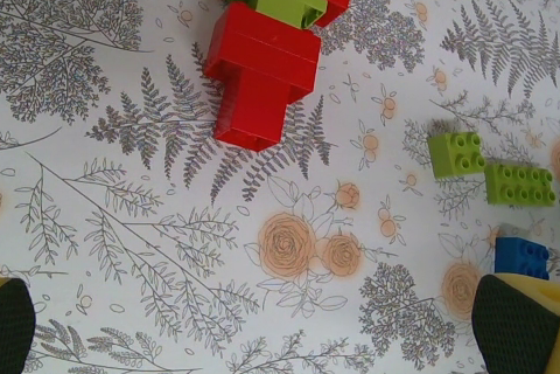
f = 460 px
**Question:** From the point of view of a person staring straight into this camera, is the blue brick at (x=523, y=257) toward their left or right?
a) left
b) right
**Answer:** a)

**Question:** After rotating the image 180 degrees, would the blue brick at (x=523, y=257) be shown higher than the green brick at (x=455, y=152)?
a) no
b) yes
**Answer:** b)

**Question:** If the robot turned its wrist camera as little as possible so that the blue brick at (x=523, y=257) ended up dead centre, would it turn right or left?
a) right
b) left
**Answer:** a)

